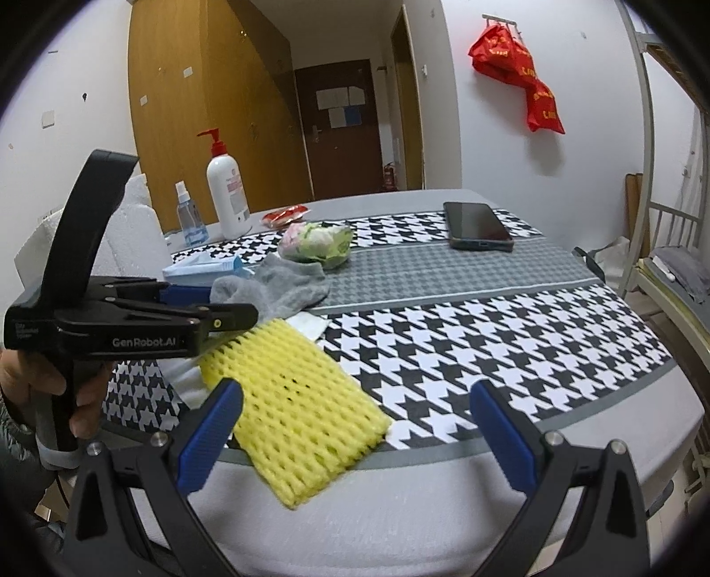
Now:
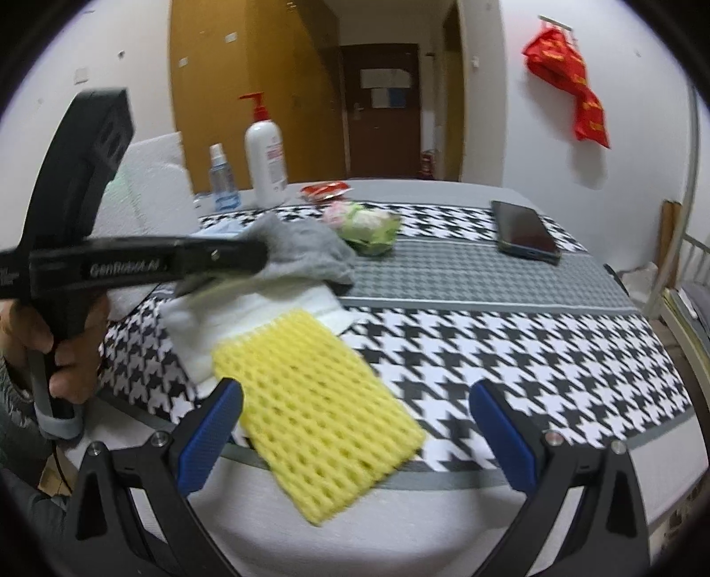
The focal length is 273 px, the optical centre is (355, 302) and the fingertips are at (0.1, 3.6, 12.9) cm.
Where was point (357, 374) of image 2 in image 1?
[326, 370]
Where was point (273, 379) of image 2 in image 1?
[253, 380]
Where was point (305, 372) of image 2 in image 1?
[280, 372]
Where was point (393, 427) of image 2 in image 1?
[358, 414]
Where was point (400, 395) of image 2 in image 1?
[360, 386]
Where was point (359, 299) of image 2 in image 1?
[319, 309]
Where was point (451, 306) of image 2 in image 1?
[404, 304]
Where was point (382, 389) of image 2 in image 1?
[348, 382]
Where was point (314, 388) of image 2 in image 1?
[288, 385]
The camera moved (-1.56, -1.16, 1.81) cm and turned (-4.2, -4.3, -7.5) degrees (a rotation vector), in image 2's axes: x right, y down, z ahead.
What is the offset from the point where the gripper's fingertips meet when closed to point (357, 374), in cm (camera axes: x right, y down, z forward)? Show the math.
Same point in image 1: (326, 370)
Lens distortion: small
With the camera's turn undone = (326, 370) rotated by (4.2, 4.3, 7.5) degrees = (340, 346)
Parallax in y = 346 - 374 = -28 px
Pixels from centre = 346 - 302 = 44 px
Depth = (focal length · move down - pixels from centre · move ahead) / parallax = (273 · (-1.16) - 44 · 1.81) / (-28) = (-316.68 - 79.64) / (-28) = -396.32 / (-28) = 14.2 cm
Right of the camera ≈ 0.1 cm
Down from the camera ≈ 3.9 cm
Offset = (right, down, depth) - fingertips = (0.1, 3.9, 14.2) - (0.1, 3.6, 12.9) = (0.0, 0.3, 1.3) cm
Between the fingers? maybe
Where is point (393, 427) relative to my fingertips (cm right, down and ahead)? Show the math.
Same point in image 1: (358, 414)
Lens distortion: too large to triangulate
Estimated depth ≈ 11.0 cm
Right of the camera ≈ 1.7 cm
Down from the camera ≈ 5.5 cm
Offset = (right, down, depth) - fingertips = (1.7, 5.5, 11.0) - (0.1, 3.6, 12.9) = (1.6, 1.9, -1.9) cm
Between the fingers? maybe
